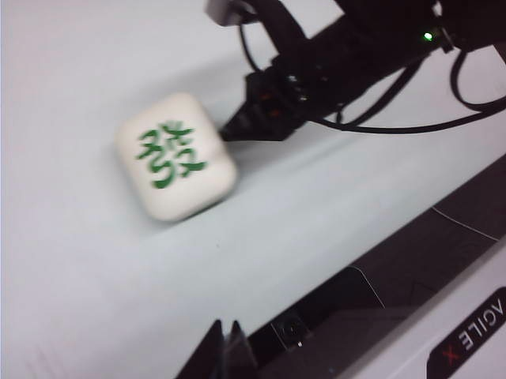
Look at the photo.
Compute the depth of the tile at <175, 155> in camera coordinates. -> 30.8 centimeters.
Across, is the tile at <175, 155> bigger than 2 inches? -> Yes.
